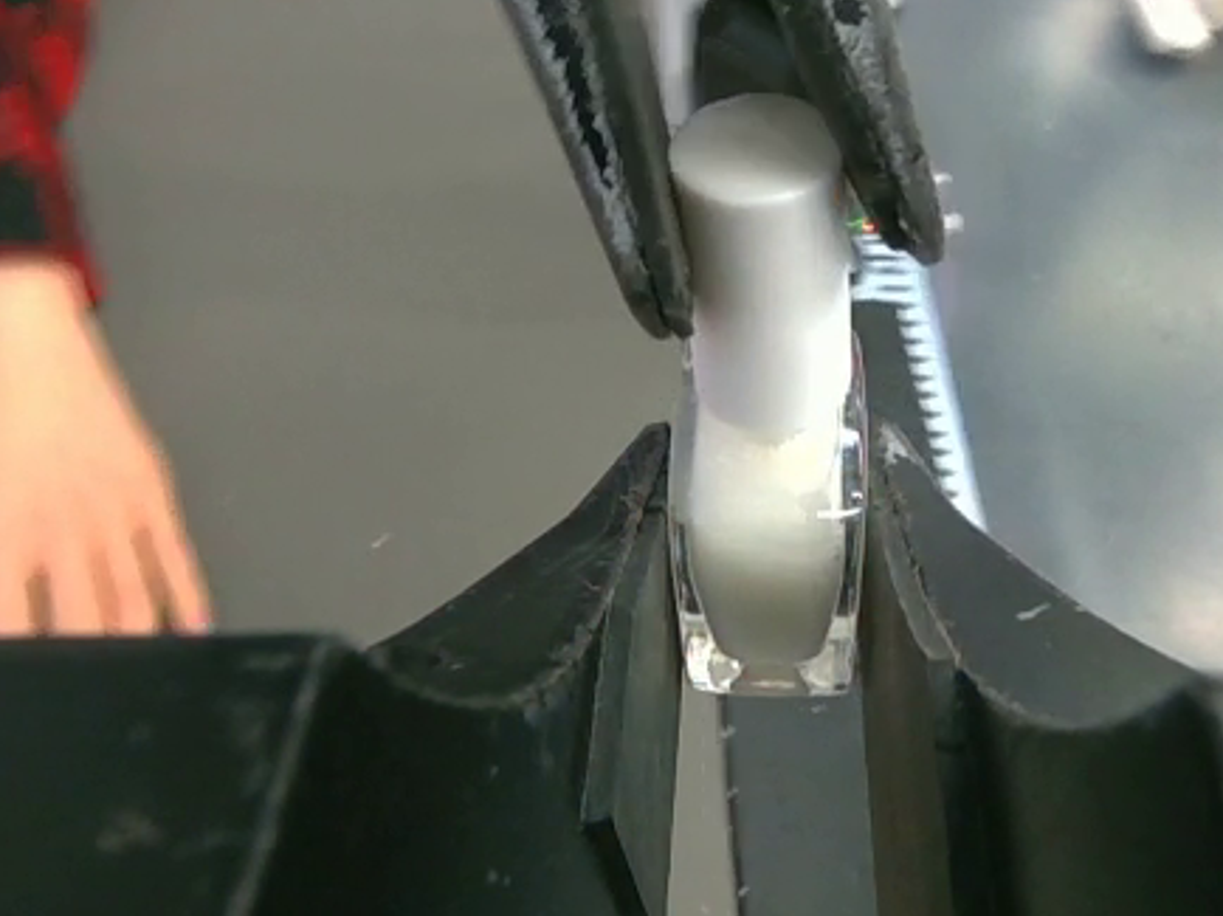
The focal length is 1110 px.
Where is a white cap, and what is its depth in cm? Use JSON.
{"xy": [759, 164], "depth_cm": 8.9}
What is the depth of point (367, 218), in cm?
53.5
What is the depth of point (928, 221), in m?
0.095
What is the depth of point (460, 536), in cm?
45.3
